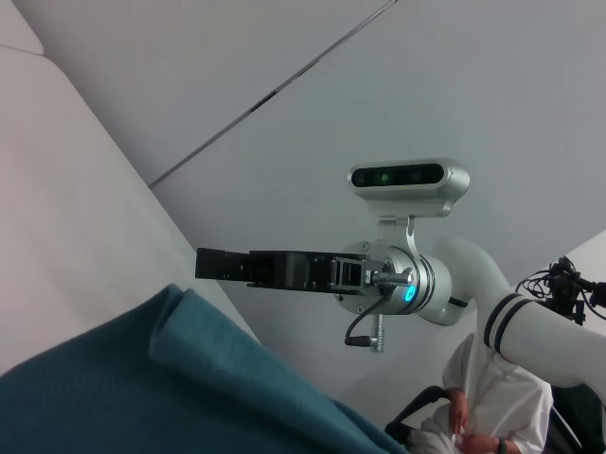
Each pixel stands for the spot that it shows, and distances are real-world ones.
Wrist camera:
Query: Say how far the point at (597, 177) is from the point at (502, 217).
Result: 116 mm.
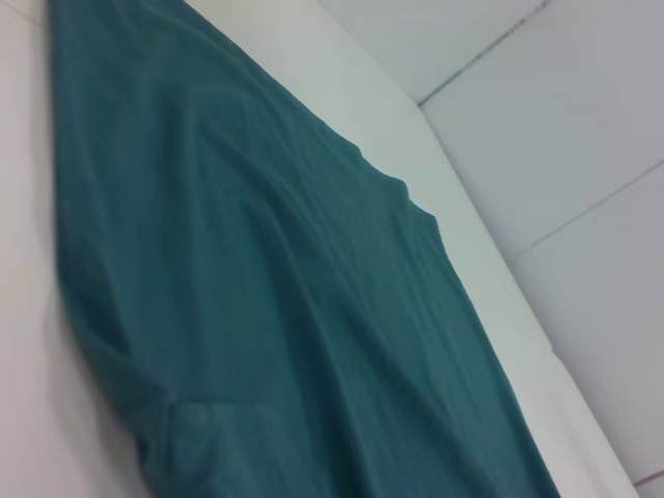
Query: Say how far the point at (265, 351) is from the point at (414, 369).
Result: 171 mm.
